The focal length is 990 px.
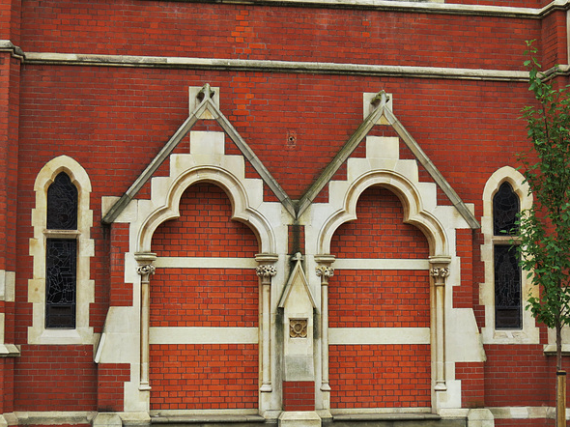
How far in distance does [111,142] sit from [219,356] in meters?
3.61

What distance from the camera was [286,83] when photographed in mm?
15451

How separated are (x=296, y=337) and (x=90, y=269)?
10.5 feet

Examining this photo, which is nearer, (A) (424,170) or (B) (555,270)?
(B) (555,270)

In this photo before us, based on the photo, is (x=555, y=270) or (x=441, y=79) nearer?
(x=555, y=270)

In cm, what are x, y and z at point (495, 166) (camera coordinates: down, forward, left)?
(-75, 1593, -338)

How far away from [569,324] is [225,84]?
623 centimetres

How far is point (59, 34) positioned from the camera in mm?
14922

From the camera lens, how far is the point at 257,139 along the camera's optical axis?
1530 centimetres

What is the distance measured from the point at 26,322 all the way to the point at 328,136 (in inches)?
212

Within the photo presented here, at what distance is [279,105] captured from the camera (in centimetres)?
1540

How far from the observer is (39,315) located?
14.5 metres

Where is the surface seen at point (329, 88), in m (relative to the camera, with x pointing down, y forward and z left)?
(-1.97, 15.56, -0.71)

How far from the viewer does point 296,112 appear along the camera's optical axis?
15.4m

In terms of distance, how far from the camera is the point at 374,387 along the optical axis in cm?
1516

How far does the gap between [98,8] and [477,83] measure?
6.13m

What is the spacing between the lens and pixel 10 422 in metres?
13.9

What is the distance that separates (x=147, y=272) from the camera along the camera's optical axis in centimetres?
1438

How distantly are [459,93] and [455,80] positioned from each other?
0.21 metres

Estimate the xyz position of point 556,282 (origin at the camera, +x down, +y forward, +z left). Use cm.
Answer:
(88, 1259, -346)
